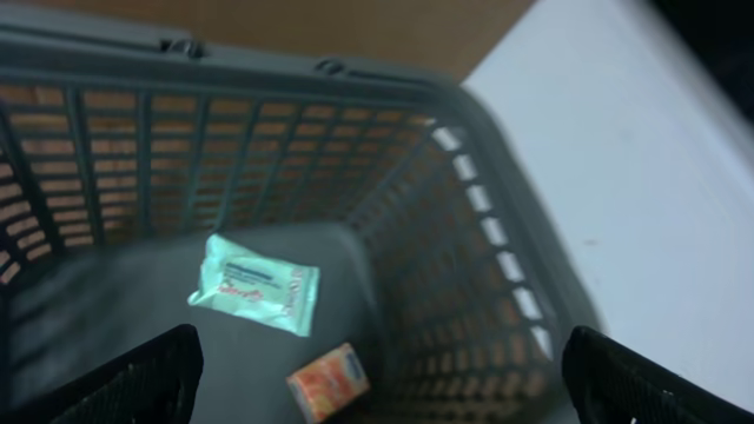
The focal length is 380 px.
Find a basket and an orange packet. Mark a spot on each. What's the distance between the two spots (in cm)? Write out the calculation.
Basket: at (179, 139), depth ≈ 28.4 cm
Orange packet: at (328, 383), depth ≈ 39.6 cm
Difference across the image ≈ 25.1 cm
Depth difference = 39.6 − 28.4 = 11.2 cm
Distance = √(difference across the image² + depth difference²) = √(25.1² + 11.2²) = 27.5 cm
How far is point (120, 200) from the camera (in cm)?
32.1
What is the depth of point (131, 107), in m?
0.244
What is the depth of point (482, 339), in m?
0.365
